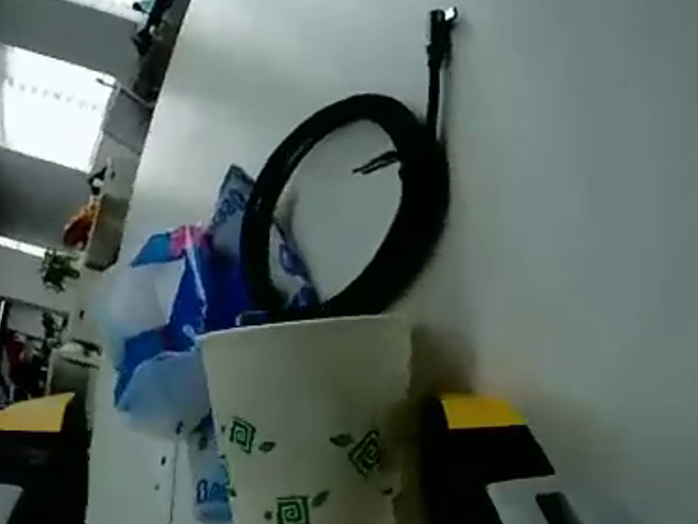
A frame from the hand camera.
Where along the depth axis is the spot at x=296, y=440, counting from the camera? Around 4.3 in.
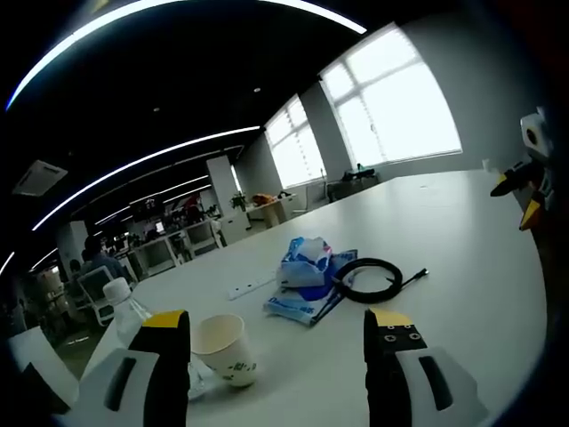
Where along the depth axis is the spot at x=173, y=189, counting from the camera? Around 189.3 in.
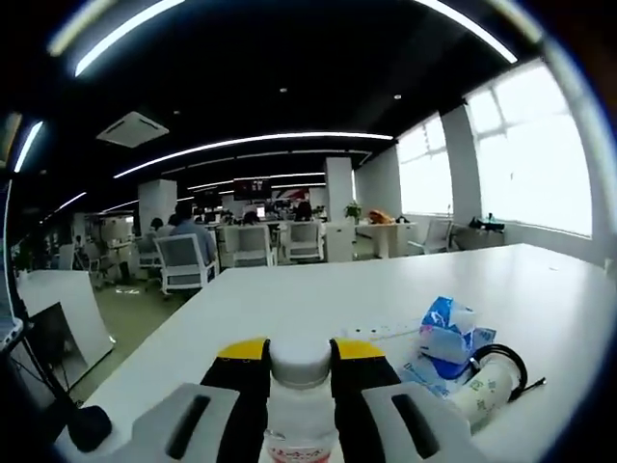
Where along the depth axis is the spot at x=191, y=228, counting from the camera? Around 79.0 in.
